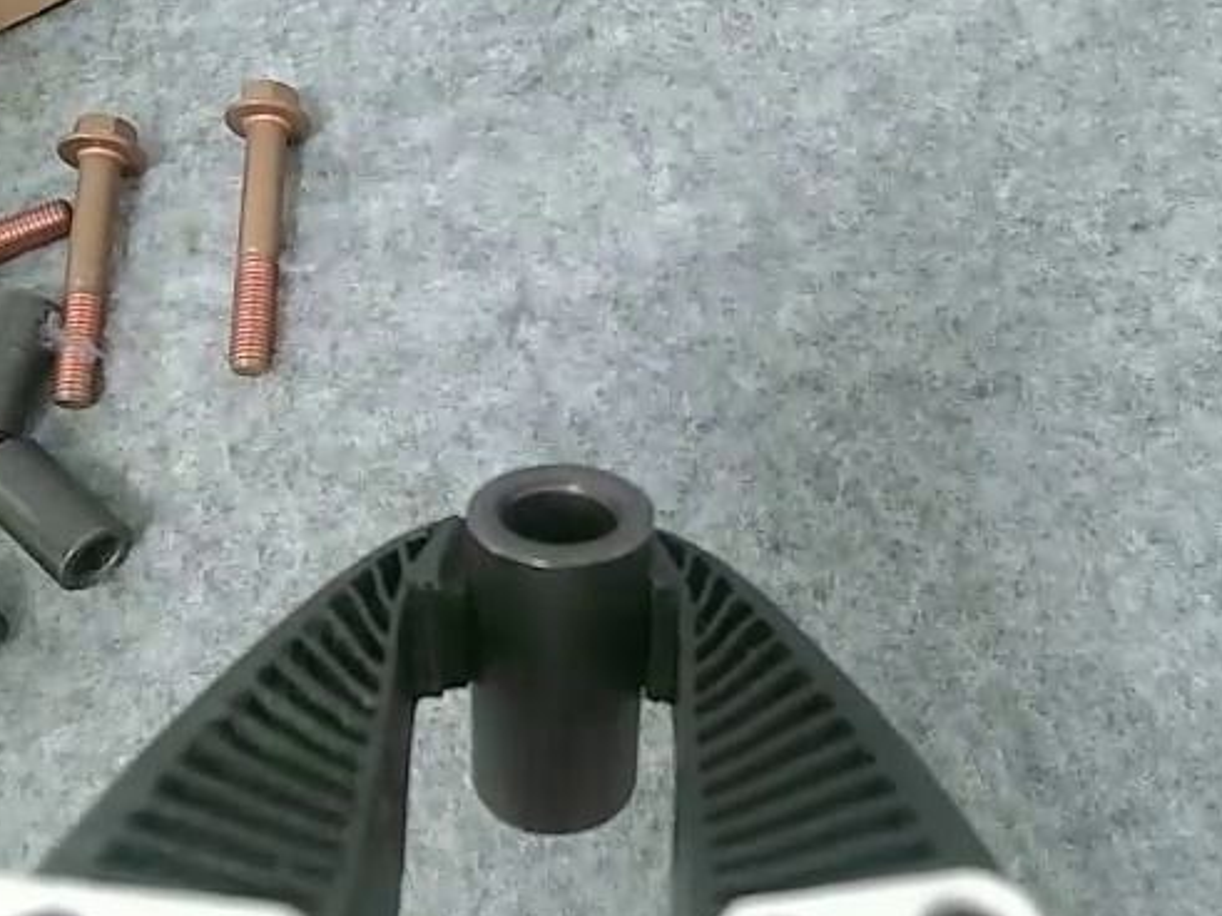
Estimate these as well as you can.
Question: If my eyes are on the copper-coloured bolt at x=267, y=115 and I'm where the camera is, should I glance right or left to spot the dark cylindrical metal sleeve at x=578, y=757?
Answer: right

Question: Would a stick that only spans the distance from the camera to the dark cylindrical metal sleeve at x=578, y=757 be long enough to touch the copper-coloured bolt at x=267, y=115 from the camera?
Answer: no

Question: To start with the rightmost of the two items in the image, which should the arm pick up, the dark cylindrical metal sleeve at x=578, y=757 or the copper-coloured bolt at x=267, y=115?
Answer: the dark cylindrical metal sleeve

